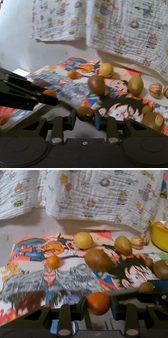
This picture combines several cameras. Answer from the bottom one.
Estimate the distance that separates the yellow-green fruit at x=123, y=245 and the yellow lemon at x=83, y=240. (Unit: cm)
12.3 cm.

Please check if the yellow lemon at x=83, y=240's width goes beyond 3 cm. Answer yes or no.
Yes.

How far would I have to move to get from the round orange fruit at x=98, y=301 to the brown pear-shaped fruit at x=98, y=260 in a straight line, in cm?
14.2 cm.

